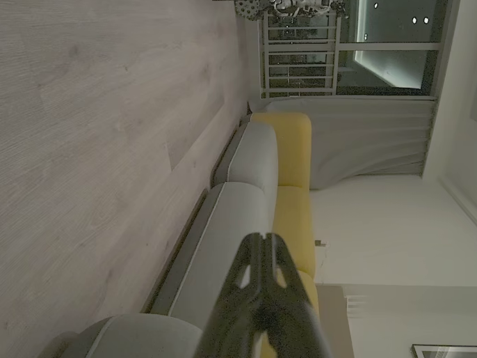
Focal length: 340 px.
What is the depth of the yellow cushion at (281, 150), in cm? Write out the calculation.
True size ≈ 66.8 cm
Edge pixels: (281, 113), (281, 184)
Size in pixels = 184 - 113 = 71 px
Depth = focal length × true size / size in pixels = 340 × 66.8 / 71 = 319.9 cm
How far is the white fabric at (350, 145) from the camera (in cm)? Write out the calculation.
True size ≈ 92.1 cm
Edge pixels: (349, 96), (352, 175)
Size in pixels = √((352 - 349)² + (175 - 96)²) = 79 px
Depth = focal length × true size / size in pixels = 340 × 92.1 / 79 = 396.4 cm
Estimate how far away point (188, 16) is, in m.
1.622
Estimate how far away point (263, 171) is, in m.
2.120
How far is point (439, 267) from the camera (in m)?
2.774
